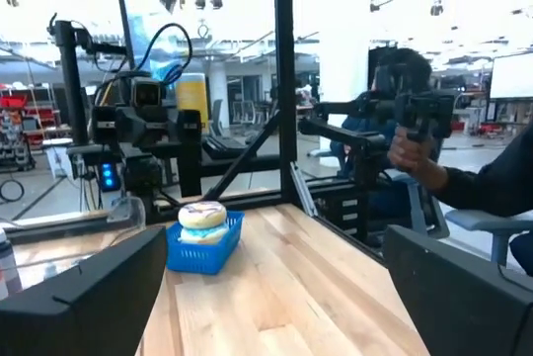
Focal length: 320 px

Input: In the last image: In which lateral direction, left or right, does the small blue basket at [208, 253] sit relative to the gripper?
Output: Confirmed: left.
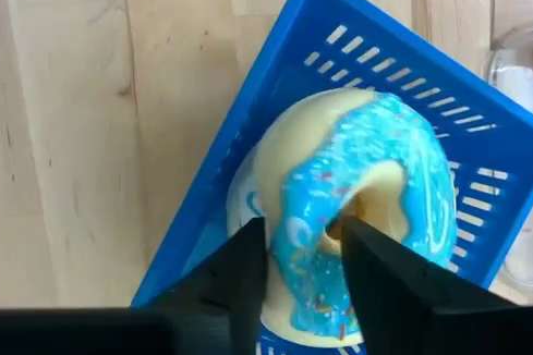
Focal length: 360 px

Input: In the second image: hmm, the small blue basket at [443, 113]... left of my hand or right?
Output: Right, judging by the image.
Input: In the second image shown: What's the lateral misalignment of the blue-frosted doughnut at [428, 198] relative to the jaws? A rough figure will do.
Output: Estimate: 34 mm right.
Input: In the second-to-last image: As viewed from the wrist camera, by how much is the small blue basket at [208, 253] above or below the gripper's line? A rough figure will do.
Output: Should be 216 mm down.
